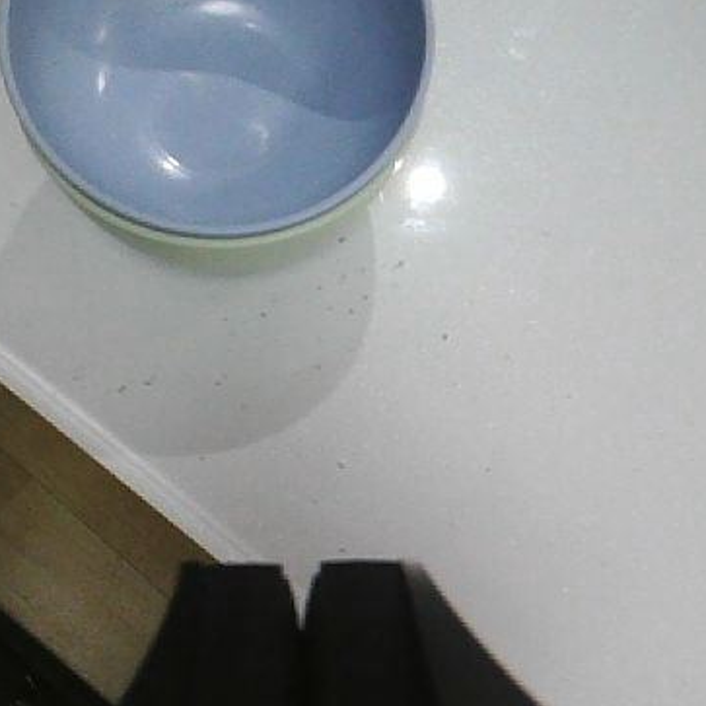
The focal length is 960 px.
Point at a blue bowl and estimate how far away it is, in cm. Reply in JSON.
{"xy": [214, 82], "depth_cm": 36.5}
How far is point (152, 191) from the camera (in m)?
0.343
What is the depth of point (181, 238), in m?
0.292
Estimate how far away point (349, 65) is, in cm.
34.5
